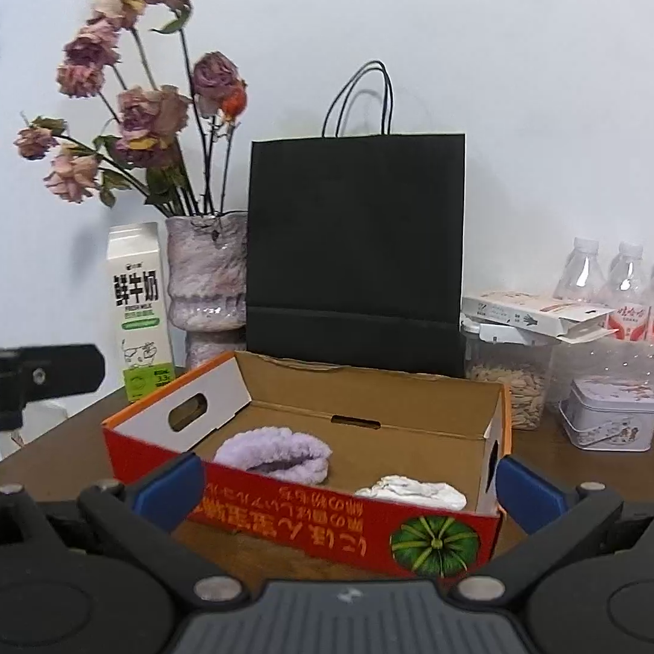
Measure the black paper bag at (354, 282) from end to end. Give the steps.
Physical span ≈ 25.7 cm
Edges: (354, 364), (356, 136)
Apparent span = √((356 − 354)² + (364 − 136)²) = 228 px
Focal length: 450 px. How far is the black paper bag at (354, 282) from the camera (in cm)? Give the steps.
Distance = focal length × physical span ÷ apparent span = 450 × 25.7 ÷ 228 = 50.7 cm
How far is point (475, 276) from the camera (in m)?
0.565
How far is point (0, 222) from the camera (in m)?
0.774
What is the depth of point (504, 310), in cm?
46.1
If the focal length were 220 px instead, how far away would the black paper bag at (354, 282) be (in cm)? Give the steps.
Distance = focal length × physical span ÷ apparent span = 220 × 25.7 ÷ 228 = 24.8 cm
